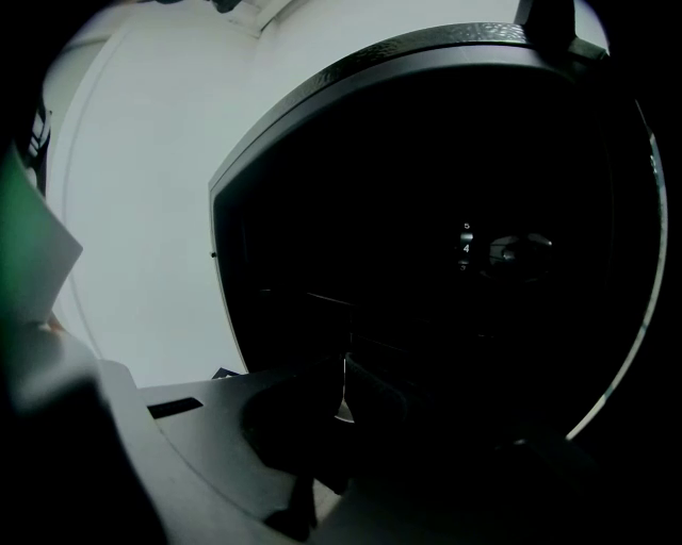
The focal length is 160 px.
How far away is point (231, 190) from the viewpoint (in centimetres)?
14.9

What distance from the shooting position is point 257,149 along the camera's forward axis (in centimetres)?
9.4

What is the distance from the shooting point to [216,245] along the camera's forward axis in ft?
0.627

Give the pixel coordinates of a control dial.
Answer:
(512, 253)

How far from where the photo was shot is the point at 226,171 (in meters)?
0.135

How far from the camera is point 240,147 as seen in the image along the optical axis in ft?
0.359

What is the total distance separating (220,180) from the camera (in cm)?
15.1
